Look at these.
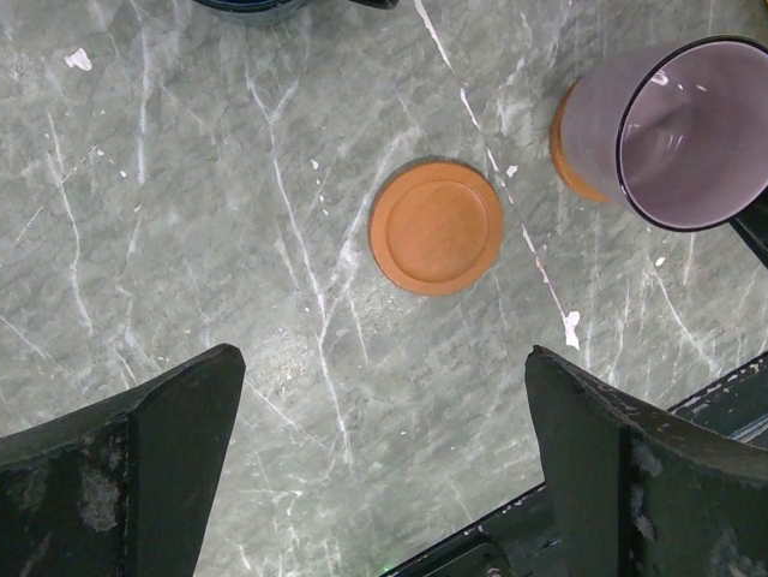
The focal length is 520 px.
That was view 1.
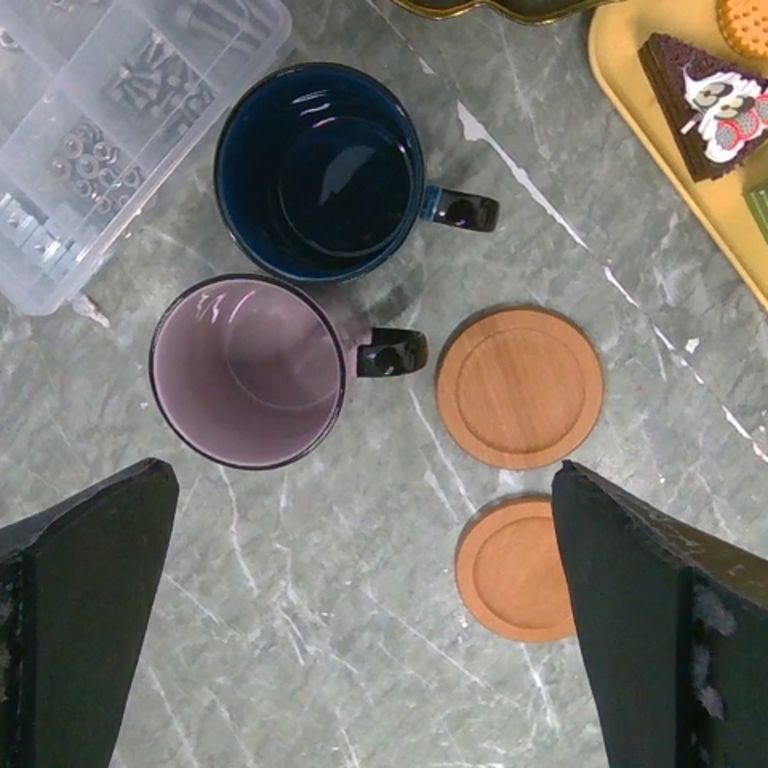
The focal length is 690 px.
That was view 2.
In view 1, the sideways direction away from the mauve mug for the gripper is left.
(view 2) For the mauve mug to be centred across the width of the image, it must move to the right.
